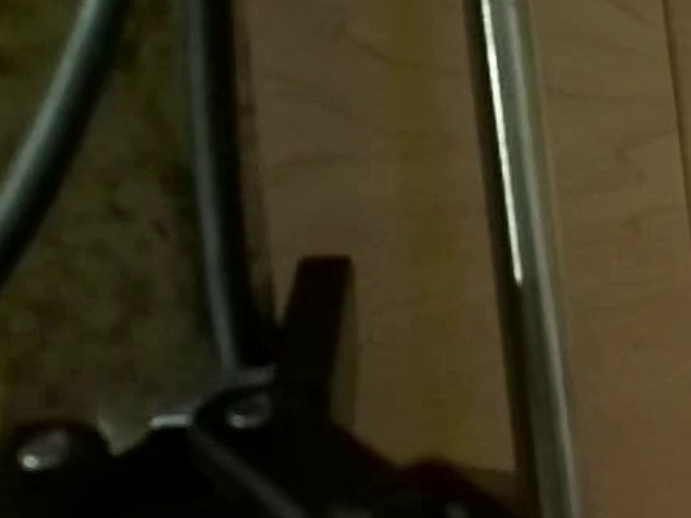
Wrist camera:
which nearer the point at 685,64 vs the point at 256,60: point at 256,60
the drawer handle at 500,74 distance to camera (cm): 18
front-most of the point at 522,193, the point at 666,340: point at 522,193
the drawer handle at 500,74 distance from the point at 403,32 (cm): 3
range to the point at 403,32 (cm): 21
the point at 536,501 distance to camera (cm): 18
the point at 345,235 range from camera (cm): 19
